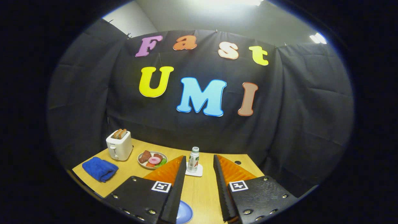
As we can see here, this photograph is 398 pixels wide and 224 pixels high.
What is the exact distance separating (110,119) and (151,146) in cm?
59.0

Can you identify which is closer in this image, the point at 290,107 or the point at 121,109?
the point at 290,107

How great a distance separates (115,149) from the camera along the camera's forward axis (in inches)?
16.30

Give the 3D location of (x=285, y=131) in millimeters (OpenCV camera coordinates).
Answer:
(724, 184, 640)

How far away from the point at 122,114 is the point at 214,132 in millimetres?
844

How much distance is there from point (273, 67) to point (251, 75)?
0.944 ft

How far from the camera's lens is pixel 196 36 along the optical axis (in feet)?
2.249

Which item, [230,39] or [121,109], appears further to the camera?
[121,109]

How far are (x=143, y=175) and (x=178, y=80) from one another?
75.1 cm

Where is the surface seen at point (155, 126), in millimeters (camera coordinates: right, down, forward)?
(-348, 124, 784)

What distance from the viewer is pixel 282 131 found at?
68.2 centimetres

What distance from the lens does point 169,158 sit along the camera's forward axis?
25.17 inches

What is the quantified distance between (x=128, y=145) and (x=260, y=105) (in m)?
1.014

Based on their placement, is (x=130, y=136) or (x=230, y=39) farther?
(x=130, y=136)

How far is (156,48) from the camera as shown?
0.711 metres

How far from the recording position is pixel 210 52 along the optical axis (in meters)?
0.703

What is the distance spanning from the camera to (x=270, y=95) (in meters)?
0.719

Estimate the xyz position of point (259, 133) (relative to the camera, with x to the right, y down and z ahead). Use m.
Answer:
(0.505, 0.210, 0.763)

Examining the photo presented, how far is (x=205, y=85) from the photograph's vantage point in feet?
2.412

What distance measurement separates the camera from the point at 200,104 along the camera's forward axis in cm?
75.0

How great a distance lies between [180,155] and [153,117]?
38.8 cm
